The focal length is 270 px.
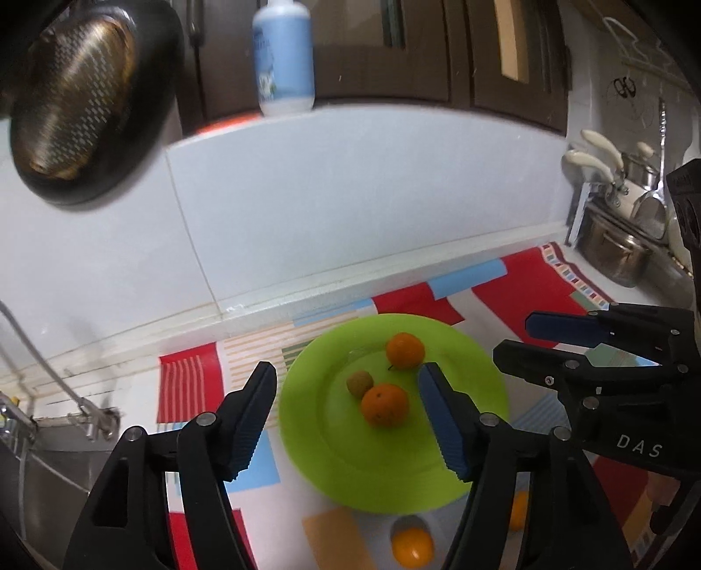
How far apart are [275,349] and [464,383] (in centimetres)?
21.1

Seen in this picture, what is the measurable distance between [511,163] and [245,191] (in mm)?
376

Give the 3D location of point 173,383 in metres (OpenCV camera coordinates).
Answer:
(-0.205, 0.101, 0.258)

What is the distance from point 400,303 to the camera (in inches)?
13.51

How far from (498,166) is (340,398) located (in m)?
0.377

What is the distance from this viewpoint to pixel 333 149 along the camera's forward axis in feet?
0.791

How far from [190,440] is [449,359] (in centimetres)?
25.8

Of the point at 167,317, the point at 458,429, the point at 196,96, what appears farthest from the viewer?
the point at 167,317

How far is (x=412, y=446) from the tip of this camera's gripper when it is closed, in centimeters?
13.3

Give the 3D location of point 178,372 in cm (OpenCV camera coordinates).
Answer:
(-20.3, 9.0, 27.0)

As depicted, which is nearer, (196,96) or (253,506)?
(253,506)

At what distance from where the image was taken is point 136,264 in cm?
22.6

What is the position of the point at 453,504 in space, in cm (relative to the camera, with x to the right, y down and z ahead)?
(8.7, 17.0, 16.1)

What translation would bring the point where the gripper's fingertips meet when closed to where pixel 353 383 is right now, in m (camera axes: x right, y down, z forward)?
(0.006, 0.045, 0.113)

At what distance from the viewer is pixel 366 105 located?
10.68 inches

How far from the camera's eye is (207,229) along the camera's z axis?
0.794 ft

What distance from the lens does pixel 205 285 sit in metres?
0.276

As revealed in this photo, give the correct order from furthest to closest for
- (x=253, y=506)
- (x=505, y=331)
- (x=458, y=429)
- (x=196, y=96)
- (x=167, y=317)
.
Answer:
(x=505, y=331)
(x=167, y=317)
(x=196, y=96)
(x=253, y=506)
(x=458, y=429)

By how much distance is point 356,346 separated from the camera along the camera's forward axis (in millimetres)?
290

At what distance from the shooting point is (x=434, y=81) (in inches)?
10.80

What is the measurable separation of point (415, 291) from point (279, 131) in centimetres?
25.8

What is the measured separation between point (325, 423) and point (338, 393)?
0.035 m

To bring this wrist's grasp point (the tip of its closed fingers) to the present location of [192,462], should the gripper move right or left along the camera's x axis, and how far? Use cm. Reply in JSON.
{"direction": "left", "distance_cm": 4.2}

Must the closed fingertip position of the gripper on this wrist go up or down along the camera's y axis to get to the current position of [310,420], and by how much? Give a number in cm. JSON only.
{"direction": "down", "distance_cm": 7.6}

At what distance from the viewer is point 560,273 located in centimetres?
38.9

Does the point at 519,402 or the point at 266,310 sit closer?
the point at 519,402

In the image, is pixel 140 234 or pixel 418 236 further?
pixel 418 236
